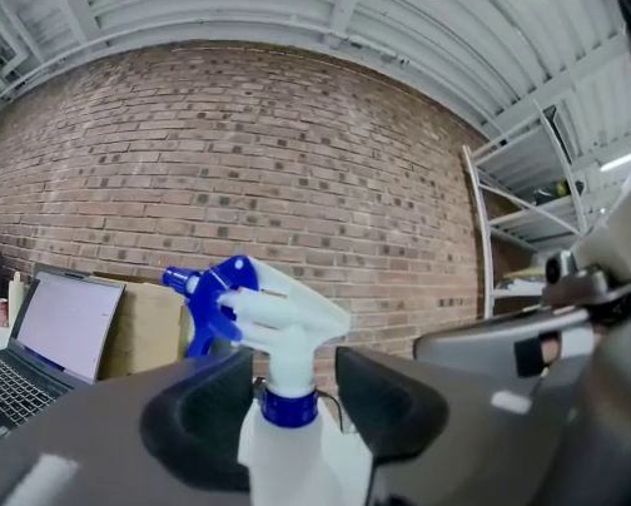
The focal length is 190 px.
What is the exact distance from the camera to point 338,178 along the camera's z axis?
74.5 cm

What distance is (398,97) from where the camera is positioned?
3.277ft

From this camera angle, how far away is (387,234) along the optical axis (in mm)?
779

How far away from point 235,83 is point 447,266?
4.481ft

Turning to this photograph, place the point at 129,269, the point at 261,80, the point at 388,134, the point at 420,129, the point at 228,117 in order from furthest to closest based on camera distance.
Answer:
the point at 420,129 > the point at 388,134 > the point at 261,80 > the point at 228,117 > the point at 129,269

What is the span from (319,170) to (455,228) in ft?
2.661

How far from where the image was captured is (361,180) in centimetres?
77.9

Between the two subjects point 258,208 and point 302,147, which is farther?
point 302,147

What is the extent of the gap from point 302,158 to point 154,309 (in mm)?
705

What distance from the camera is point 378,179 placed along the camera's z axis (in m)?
0.811

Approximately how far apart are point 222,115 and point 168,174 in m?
0.338

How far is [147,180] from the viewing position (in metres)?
0.506

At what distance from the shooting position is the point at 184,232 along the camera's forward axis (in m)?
0.535

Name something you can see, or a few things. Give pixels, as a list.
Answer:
- bottle (286, 467)

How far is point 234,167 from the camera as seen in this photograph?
0.618 m

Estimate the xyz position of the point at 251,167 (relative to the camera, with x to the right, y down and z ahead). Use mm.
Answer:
(-233, -321, 638)

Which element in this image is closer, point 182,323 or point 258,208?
point 182,323

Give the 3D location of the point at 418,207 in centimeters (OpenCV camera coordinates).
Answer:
(50.5, -22.1, 86.7)
